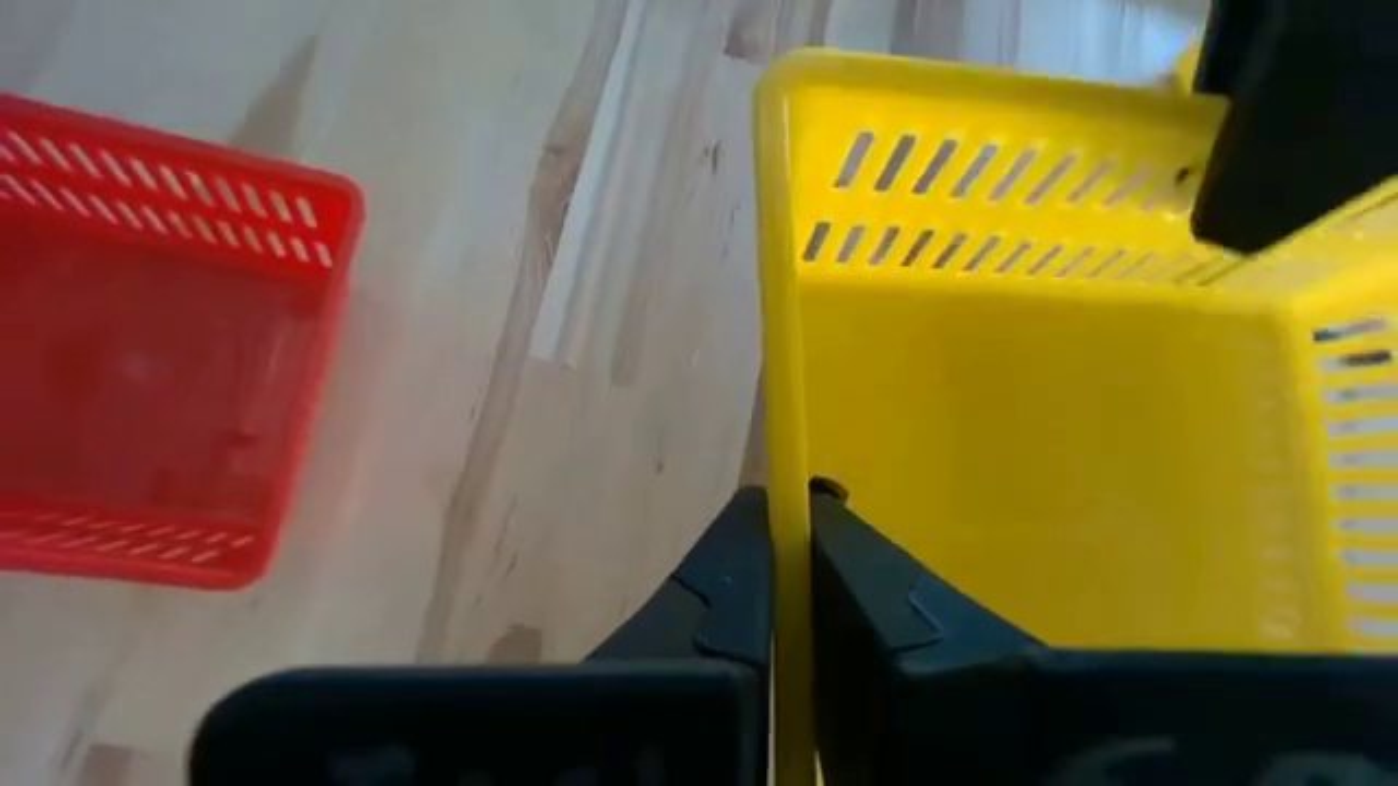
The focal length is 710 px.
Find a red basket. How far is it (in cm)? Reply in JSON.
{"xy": [178, 241], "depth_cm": 22.5}
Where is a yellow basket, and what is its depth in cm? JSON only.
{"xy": [1084, 394], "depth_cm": 17.0}
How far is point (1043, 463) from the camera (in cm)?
16.5
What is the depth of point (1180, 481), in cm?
17.2
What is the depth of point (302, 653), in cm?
22.0
